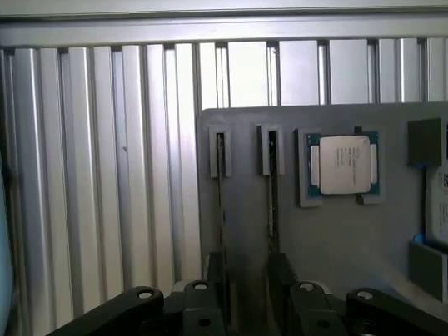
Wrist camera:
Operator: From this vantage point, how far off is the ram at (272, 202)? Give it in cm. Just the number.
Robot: 24.3
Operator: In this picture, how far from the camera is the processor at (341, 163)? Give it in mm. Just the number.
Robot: 238
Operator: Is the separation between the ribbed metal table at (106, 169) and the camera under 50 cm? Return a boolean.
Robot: true
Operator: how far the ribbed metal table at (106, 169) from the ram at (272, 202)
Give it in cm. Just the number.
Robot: 13.0
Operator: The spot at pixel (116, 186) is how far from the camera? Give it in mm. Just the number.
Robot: 255
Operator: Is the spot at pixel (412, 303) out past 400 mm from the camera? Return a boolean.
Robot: false
